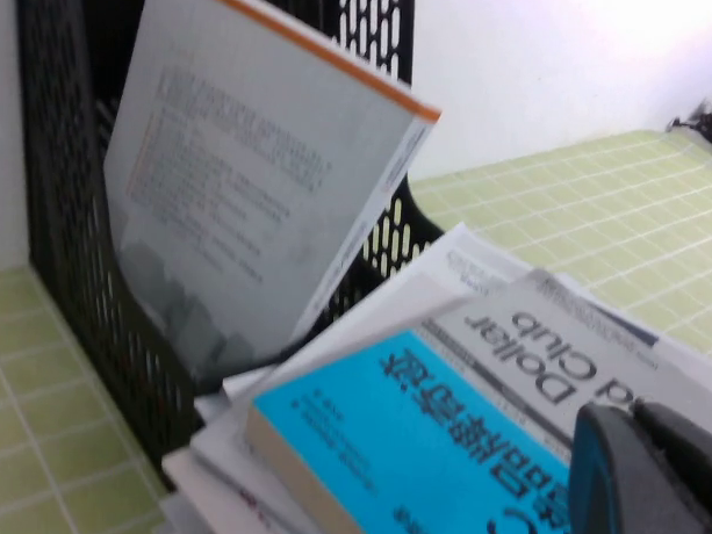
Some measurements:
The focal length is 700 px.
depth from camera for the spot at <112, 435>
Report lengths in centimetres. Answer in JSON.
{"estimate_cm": 46.9}
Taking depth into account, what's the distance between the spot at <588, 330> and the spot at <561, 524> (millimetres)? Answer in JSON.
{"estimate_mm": 150}
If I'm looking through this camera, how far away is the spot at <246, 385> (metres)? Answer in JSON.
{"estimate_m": 0.368}
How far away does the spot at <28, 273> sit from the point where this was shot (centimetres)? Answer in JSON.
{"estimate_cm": 57.7}
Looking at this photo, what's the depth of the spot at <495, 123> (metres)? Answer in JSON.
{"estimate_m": 0.865}
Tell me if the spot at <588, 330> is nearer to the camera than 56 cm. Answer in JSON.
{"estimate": true}
